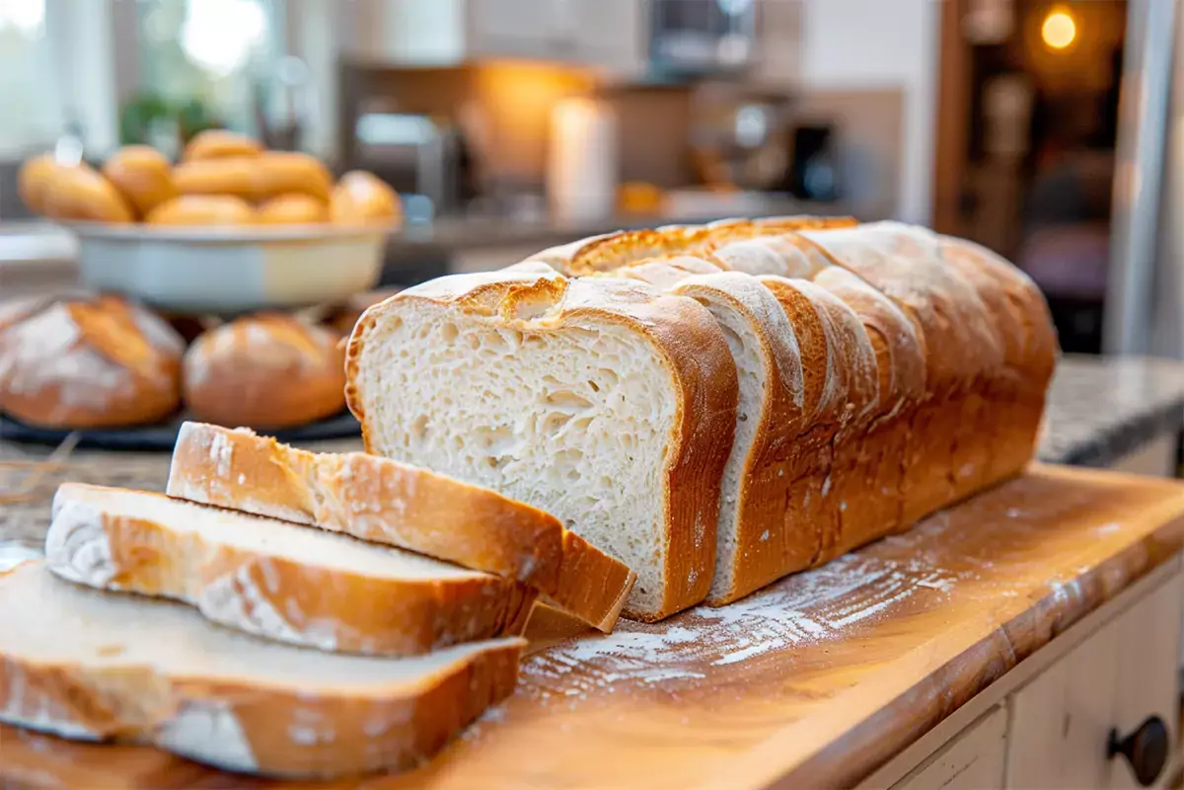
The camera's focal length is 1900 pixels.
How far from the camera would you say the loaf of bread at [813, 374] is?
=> Approx. 57.0 cm
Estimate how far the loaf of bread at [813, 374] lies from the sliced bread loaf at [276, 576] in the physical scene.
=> Approx. 18.2 cm
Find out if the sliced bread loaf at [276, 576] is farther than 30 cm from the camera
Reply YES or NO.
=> YES
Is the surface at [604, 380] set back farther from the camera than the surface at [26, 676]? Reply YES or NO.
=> YES
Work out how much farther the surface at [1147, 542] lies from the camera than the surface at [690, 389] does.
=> Approx. 8.8 cm
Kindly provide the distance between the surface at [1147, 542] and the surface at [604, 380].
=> Approx. 20.2 cm
